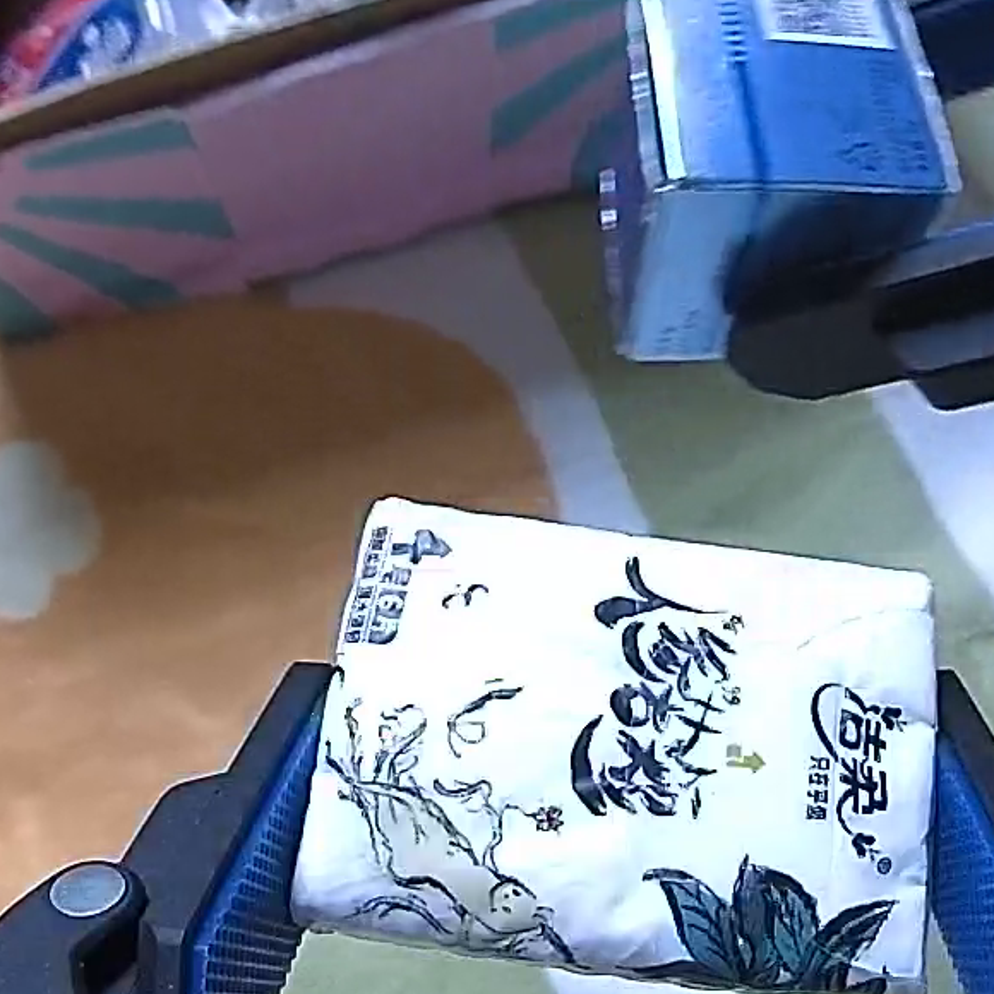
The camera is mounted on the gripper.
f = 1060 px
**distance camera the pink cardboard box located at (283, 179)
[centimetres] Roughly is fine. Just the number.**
24

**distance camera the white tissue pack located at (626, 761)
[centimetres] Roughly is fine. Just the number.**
10

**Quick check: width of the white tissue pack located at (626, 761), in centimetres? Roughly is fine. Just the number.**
6

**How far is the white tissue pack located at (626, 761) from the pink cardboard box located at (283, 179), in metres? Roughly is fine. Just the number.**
0.19

